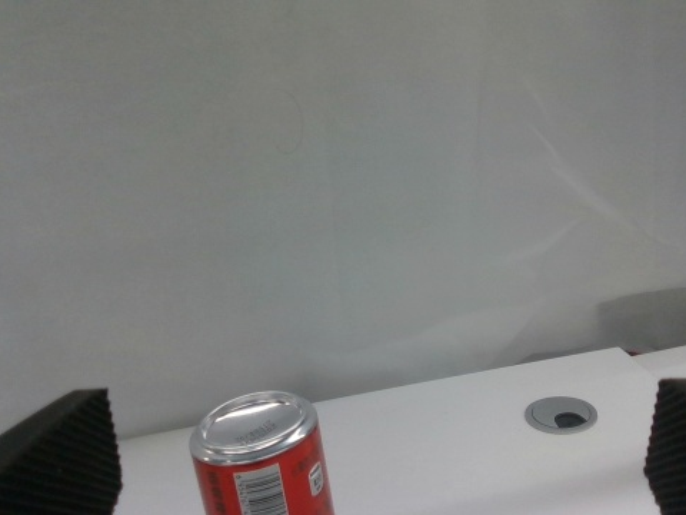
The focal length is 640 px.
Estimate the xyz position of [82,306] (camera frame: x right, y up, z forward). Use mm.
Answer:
(-229, -43, 574)

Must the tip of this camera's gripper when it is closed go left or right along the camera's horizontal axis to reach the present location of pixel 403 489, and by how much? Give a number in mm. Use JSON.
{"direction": "right", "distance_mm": 34}

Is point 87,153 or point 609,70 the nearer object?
point 87,153

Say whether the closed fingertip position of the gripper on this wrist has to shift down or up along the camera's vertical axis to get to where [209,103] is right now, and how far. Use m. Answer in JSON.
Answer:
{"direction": "up", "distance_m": 0.163}

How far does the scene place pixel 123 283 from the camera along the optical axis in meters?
0.576

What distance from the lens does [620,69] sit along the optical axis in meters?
0.623

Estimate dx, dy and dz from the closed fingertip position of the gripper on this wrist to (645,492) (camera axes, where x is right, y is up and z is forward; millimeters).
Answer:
(190, -123, 306)

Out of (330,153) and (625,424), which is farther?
(330,153)

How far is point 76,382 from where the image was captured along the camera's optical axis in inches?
23.19

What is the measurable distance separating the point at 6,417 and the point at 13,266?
0.139 meters

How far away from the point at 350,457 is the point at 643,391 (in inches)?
10.11

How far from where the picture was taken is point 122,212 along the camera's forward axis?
22.12 inches

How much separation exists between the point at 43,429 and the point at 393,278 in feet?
1.756

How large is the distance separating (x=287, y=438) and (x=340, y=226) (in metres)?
0.347

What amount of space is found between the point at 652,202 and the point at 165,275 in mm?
493

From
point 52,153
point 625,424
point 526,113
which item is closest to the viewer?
point 625,424

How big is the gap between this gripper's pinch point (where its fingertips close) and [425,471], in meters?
0.387

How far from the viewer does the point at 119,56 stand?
0.532 meters

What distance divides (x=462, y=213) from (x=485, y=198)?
0.090 feet

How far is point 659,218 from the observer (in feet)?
2.208

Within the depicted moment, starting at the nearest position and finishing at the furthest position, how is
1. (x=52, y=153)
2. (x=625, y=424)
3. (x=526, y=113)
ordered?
(x=625, y=424)
(x=52, y=153)
(x=526, y=113)

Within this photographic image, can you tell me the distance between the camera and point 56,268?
56.2cm

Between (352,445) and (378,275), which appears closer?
(352,445)

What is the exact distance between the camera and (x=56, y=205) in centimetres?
55.0

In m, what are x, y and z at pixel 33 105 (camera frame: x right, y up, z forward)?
(-0.250, 0.123, 0.529)

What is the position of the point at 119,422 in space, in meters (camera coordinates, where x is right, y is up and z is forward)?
(-0.208, -0.153, 0.605)

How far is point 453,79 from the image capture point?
59.0cm
